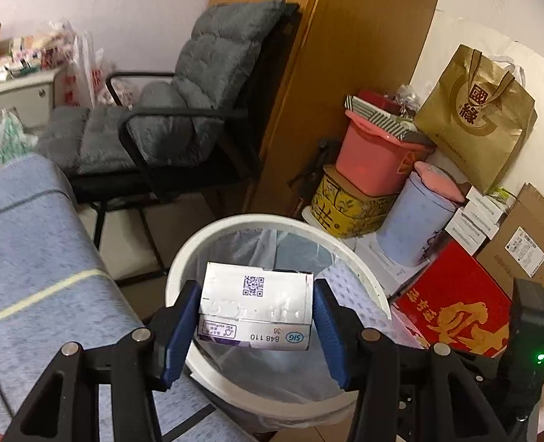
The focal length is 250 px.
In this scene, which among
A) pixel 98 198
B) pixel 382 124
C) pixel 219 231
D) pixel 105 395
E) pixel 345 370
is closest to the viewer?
pixel 345 370

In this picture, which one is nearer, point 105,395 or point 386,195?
point 105,395

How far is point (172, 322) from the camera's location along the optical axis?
79 mm

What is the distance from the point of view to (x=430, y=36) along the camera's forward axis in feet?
2.064

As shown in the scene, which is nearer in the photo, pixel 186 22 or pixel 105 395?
pixel 105 395

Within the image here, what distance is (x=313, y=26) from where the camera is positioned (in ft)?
1.549

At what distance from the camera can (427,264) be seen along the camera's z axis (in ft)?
2.381

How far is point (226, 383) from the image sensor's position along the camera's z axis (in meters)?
0.159

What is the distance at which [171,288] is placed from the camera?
0.678ft

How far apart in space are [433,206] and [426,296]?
0.288m

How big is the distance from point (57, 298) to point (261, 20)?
0.560m

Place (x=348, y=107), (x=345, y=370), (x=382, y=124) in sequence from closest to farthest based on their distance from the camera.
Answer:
(x=345, y=370) → (x=382, y=124) → (x=348, y=107)

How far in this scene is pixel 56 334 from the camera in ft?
0.425

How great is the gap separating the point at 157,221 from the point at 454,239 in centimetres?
105.0

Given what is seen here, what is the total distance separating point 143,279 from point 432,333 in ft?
3.223

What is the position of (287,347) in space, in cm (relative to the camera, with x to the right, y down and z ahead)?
(0.7, 5.4, 9.8)

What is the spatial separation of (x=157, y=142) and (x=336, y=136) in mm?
550

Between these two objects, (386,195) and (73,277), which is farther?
(386,195)

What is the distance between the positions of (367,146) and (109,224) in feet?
3.190

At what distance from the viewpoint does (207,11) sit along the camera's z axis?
0.557 metres

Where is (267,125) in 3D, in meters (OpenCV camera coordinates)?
(-0.011, -0.250, 0.635)

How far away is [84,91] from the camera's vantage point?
712mm

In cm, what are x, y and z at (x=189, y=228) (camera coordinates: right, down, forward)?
(-33.1, 3.1, 98.3)
